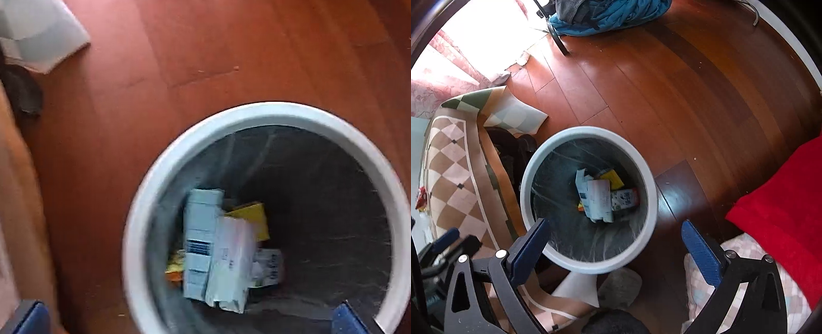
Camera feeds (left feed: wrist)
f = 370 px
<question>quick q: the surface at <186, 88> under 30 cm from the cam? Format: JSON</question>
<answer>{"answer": false}</answer>
